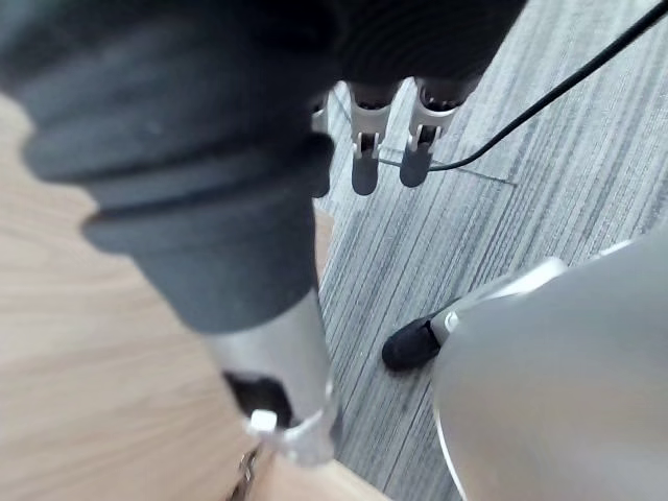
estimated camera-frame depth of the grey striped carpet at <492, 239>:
54.0 cm
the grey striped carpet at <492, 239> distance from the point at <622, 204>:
18.7 cm
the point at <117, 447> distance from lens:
26.1 cm
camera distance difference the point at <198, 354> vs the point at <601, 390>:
24.3 cm
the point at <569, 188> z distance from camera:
50.5 cm
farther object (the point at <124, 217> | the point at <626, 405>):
the point at <626, 405>
